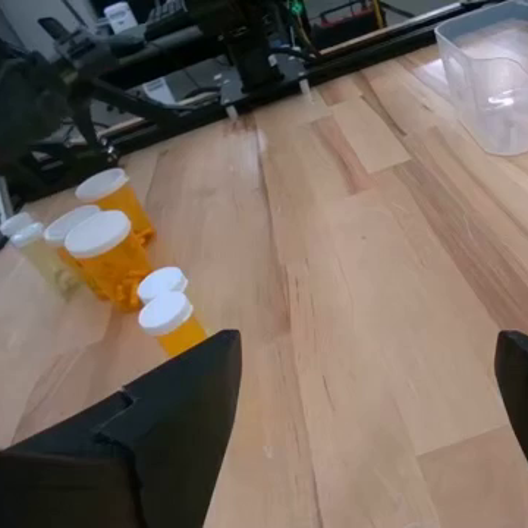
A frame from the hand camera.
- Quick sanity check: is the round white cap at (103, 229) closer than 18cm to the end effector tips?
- no
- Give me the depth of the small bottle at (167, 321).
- Its depth is about 23.7cm.
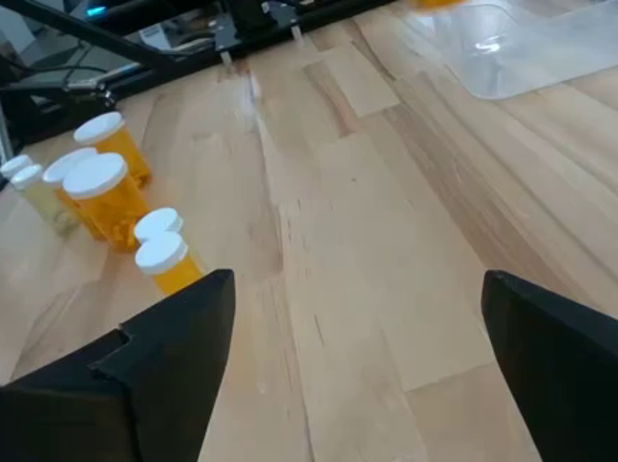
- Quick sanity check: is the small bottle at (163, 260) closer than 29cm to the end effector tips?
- yes
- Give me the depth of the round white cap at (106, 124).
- Its depth is about 40.8cm.
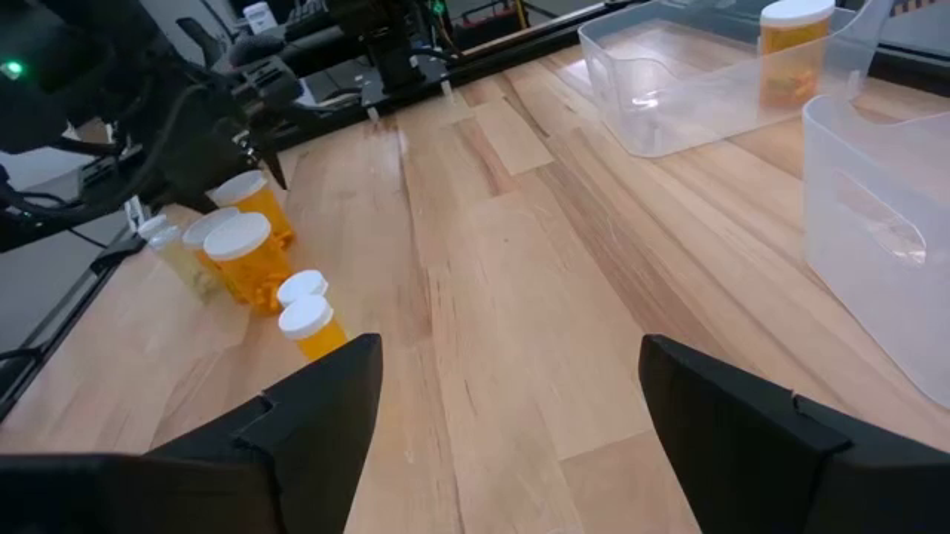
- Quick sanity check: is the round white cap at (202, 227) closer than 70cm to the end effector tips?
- yes
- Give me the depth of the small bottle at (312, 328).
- Its depth is about 24.0cm.
